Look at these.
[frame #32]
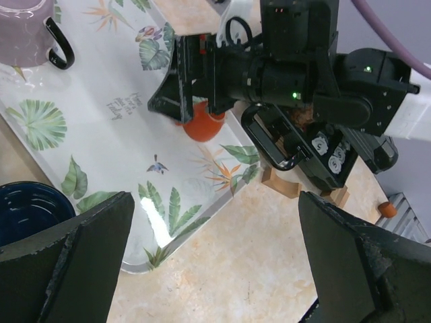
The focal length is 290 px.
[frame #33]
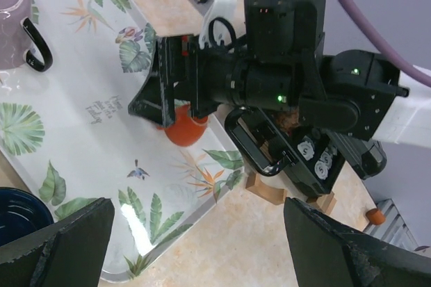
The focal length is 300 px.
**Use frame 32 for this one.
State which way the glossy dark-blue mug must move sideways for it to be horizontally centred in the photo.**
Right.

